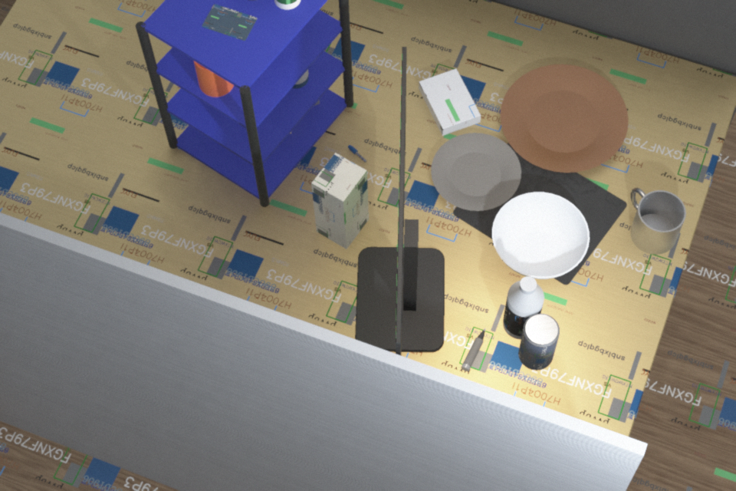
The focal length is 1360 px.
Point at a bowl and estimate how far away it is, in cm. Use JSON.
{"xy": [540, 235], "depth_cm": 268.7}
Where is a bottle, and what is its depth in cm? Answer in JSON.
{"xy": [521, 305], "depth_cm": 247.7}
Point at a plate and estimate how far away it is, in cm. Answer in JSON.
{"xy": [564, 118], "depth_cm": 280.9}
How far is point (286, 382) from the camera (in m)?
2.387
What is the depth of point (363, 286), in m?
2.638
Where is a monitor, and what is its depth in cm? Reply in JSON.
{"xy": [383, 280], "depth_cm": 264.3}
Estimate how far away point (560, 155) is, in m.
2.766
